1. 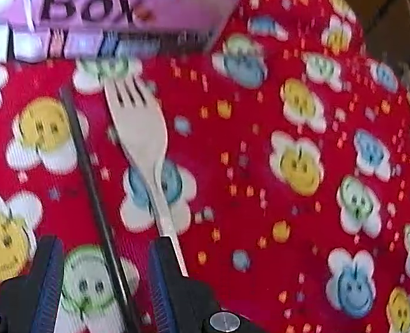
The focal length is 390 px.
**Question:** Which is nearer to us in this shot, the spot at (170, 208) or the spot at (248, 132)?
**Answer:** the spot at (170, 208)

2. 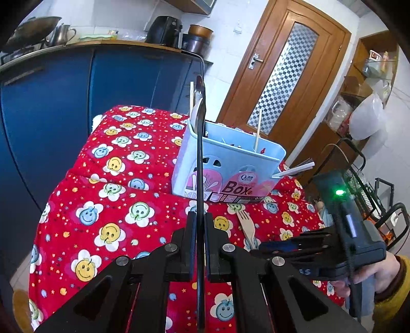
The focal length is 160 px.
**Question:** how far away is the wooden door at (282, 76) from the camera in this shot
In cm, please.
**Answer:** 112.1 cm

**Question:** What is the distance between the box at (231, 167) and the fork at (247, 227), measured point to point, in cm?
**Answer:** 10.1 cm

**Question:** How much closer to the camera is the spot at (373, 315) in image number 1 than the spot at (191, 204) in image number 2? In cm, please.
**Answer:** 5.1 cm

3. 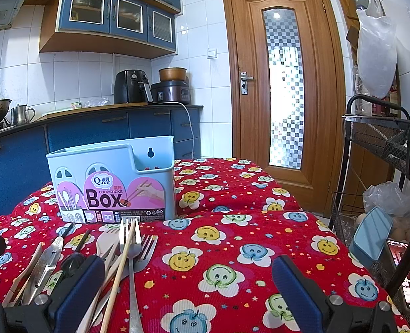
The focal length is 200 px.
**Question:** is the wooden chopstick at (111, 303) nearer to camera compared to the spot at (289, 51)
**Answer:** yes

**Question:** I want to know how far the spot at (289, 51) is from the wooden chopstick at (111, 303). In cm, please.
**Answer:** 163.8 cm

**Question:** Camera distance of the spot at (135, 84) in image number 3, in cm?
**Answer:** 124.6 cm

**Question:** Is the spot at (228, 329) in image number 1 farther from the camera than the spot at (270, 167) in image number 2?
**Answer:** no

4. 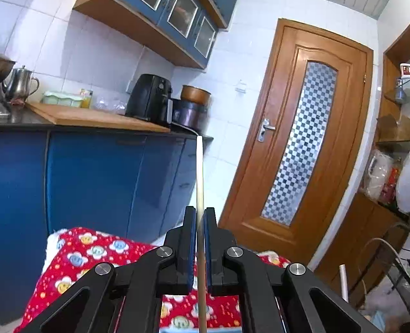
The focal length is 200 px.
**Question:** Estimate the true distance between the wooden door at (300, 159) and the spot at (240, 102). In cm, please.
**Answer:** 63.2 cm

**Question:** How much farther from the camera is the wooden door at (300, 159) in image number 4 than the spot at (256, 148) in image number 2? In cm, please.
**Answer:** 108.5 cm

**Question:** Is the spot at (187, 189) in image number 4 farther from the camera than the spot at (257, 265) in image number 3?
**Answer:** yes

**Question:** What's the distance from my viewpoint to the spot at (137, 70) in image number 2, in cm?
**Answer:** 61.3 cm

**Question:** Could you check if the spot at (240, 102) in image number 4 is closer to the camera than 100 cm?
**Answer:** no

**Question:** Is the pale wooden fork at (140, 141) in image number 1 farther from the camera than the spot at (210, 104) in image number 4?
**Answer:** no

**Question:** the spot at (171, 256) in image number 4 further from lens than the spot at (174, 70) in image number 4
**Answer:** no

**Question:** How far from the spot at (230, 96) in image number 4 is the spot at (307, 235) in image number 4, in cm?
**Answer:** 126.0 cm

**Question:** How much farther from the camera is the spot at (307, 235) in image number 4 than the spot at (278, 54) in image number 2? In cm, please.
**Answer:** 36.0 cm

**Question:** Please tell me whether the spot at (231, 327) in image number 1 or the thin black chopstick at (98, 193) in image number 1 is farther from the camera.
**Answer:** the thin black chopstick at (98, 193) in image number 1

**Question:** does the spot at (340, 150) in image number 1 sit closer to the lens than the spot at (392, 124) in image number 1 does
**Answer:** yes

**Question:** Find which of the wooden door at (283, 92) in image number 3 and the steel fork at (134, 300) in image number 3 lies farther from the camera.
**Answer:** the wooden door

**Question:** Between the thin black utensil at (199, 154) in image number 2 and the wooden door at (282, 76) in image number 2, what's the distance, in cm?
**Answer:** 151.7 cm

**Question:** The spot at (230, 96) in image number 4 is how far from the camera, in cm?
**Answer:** 148.4 cm

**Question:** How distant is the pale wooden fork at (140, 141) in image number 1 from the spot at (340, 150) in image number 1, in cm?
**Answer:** 13.4 cm

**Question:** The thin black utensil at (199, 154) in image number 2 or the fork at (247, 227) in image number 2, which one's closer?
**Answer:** the thin black utensil

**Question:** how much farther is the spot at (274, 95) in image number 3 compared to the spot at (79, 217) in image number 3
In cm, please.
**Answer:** 113.5 cm

